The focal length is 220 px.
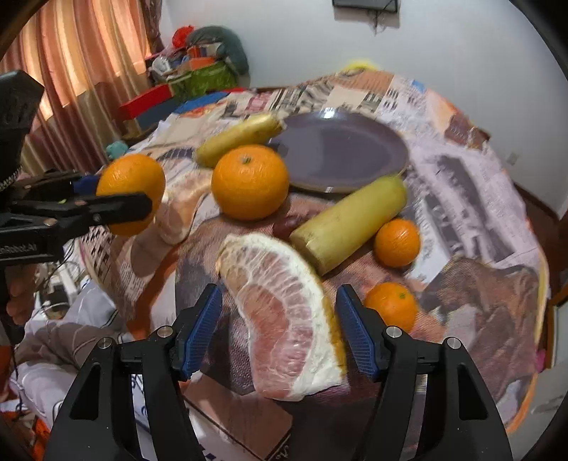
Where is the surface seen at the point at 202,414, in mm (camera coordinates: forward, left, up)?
(99, 48, -114)

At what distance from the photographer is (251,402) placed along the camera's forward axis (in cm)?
9.7

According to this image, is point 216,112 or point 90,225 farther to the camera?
point 216,112

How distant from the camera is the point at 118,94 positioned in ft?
3.679

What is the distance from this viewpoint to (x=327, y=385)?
8.5cm

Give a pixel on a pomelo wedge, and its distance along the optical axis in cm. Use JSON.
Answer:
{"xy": [288, 316], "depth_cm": 10.1}

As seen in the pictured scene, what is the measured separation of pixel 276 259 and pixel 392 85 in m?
0.627

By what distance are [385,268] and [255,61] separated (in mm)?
1810

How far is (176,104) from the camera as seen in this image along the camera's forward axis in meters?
0.952

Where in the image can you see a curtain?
(71, 64)

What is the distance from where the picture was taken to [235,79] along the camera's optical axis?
144.6 cm

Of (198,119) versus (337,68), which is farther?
(337,68)

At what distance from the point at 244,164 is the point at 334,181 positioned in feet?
0.299

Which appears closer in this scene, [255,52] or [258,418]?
[258,418]

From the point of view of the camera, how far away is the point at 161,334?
0.069 metres

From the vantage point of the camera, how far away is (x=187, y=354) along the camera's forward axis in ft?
0.209

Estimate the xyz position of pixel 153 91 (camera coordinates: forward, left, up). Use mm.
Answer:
(807, 629, 734)

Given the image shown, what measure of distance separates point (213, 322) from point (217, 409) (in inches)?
2.59

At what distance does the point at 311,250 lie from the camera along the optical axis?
0.405ft
